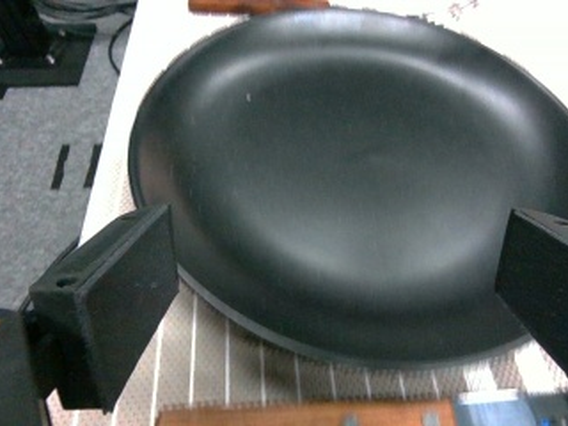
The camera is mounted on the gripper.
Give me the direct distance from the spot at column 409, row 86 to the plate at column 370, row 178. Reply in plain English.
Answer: I get 75mm.
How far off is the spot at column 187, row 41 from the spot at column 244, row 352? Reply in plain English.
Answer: That's roughly 203mm.
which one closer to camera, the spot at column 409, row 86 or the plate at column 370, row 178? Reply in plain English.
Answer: The plate at column 370, row 178, it seems.
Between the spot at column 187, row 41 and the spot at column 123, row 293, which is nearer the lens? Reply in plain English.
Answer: the spot at column 123, row 293
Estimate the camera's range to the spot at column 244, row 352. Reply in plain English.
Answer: 146mm, roughly.
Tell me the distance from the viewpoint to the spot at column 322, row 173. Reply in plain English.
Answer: I'd estimate 188mm.
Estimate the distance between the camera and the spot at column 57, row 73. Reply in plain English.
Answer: Close to 1180mm.
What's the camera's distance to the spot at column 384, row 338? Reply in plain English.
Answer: It's 131mm away.
